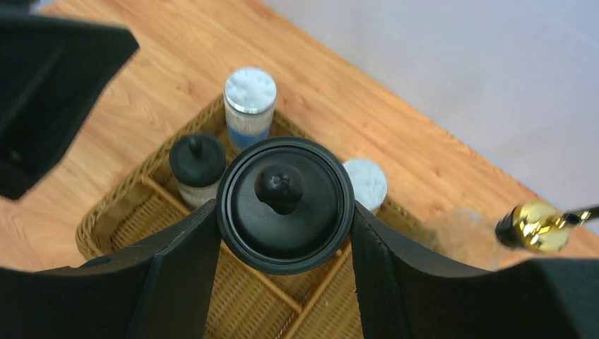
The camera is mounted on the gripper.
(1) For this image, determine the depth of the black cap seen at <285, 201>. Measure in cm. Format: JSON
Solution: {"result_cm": 11}
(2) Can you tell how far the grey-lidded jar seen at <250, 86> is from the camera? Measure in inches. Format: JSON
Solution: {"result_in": 13}
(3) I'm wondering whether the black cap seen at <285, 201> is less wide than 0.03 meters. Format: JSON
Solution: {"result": false}
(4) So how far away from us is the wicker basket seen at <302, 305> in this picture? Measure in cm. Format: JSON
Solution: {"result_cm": 37}
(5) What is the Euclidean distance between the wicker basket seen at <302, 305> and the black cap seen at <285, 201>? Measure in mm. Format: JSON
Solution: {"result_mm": 311}
